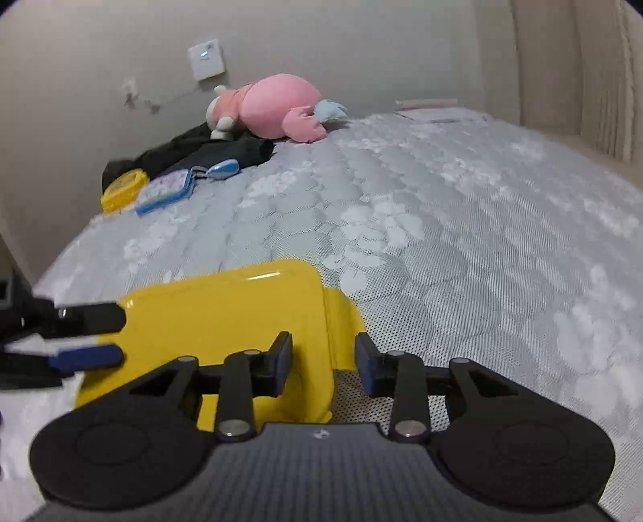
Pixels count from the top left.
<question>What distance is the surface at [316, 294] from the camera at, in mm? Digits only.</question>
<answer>197</answer>
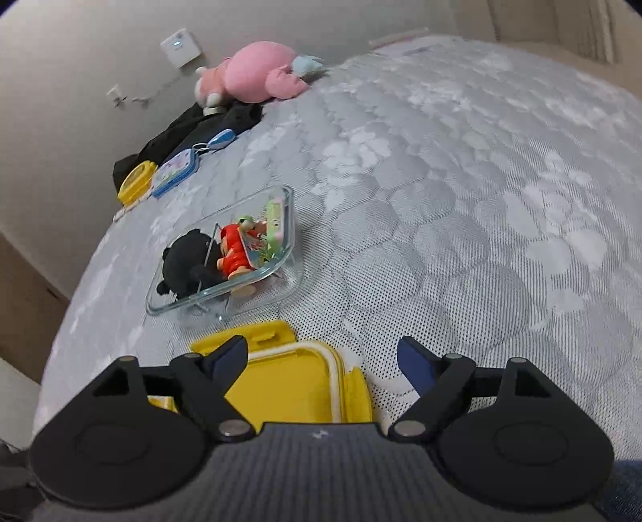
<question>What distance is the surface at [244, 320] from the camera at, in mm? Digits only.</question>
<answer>297</answer>
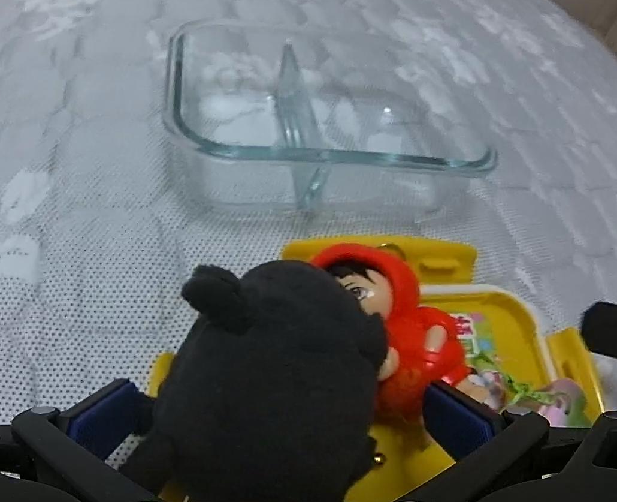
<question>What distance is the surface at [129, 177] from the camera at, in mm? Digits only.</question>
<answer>239</answer>
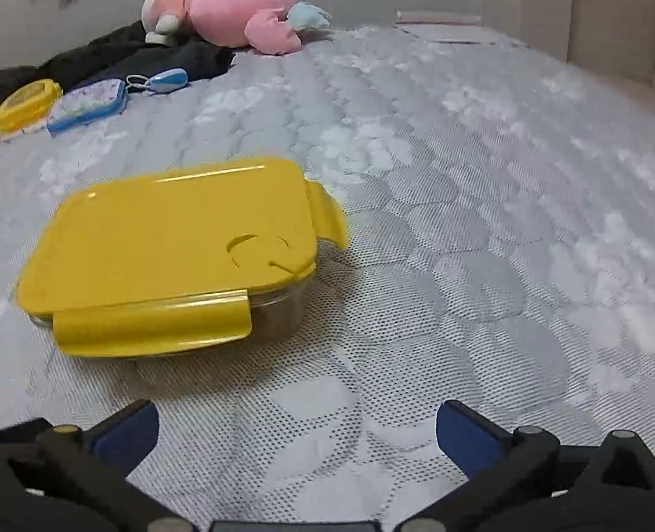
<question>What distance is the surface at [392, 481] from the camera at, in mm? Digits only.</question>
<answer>194</answer>
